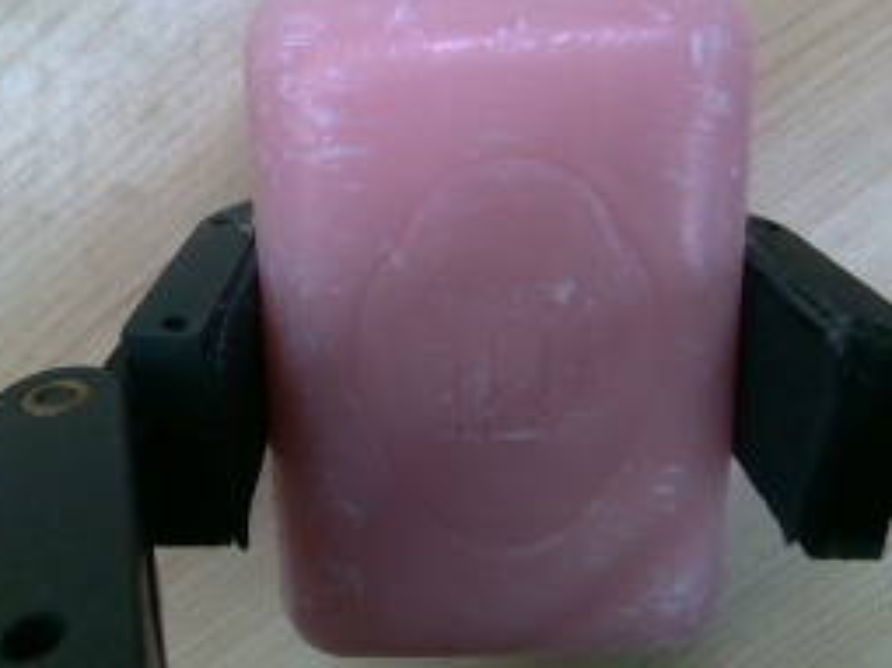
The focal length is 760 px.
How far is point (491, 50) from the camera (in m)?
0.071
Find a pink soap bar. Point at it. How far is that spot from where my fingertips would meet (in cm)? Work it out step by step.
Where the fingertips would meet: at (477, 262), depth ≈ 11.2 cm
Pink soap bar: at (498, 120), depth ≈ 7.2 cm
Forward = object depth − fingertip depth = 7.2 − 11.2 = -4.0 cm
Right of the fingertips ≈ -0.1 cm
Down from the fingertips ≈ -1.4 cm
Straight-line distance = √(forward² + right² + down²) = √((-4.0)² + (-0.1)² + (-1.4)²) = 4.2 cm
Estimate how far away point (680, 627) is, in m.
0.084
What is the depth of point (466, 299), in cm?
7.5
